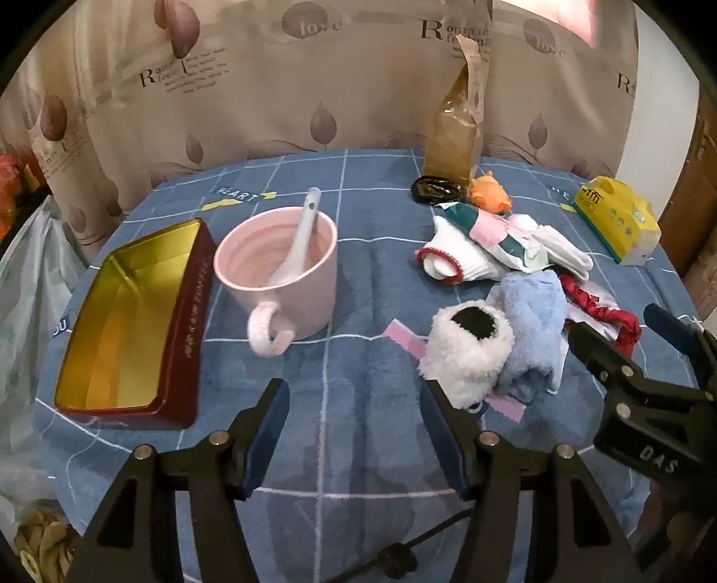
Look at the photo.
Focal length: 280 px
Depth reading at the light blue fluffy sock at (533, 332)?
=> roughly 0.169 m
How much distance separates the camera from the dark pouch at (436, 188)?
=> roughly 0.336 m
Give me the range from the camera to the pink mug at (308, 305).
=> roughly 0.195 m
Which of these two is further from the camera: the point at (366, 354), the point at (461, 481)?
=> the point at (366, 354)
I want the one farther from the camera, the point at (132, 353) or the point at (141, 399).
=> the point at (132, 353)
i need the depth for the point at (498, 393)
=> roughly 0.187 m
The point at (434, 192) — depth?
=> roughly 0.337 m
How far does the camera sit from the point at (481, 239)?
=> roughly 0.244 m
